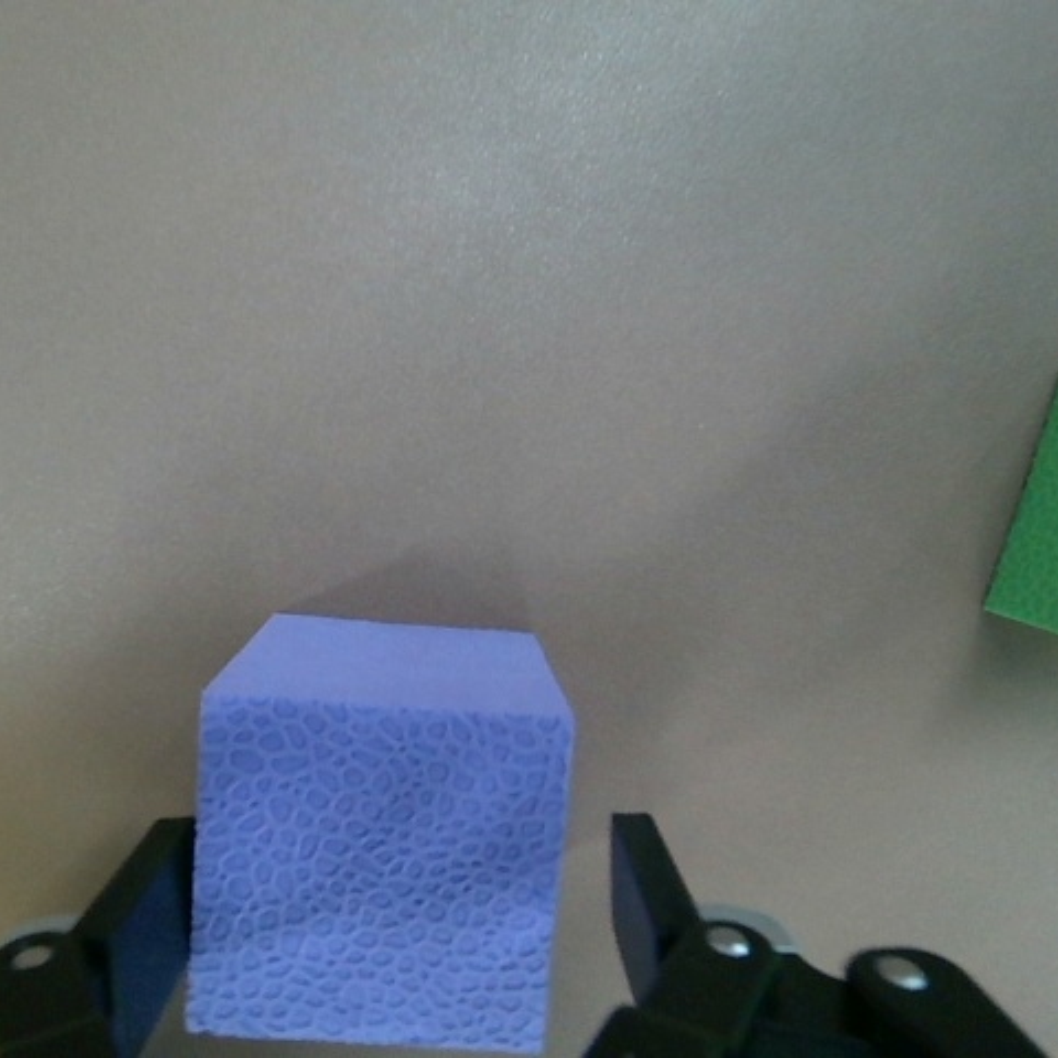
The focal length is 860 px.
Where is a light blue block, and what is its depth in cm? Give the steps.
Pixel: (384, 772)
Opposite edges: (200, 822), (561, 842)
Size in pixels = √((561 − 200)² + (842 − 822)²) = 362 px
Actual size ≈ 5.9 cm
Depth = focal length × actual size / size in pixels = 860 × 5.9 / 362 = 14.0 cm
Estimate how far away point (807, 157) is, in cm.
18.2
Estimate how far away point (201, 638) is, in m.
0.193
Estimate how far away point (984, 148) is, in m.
0.182
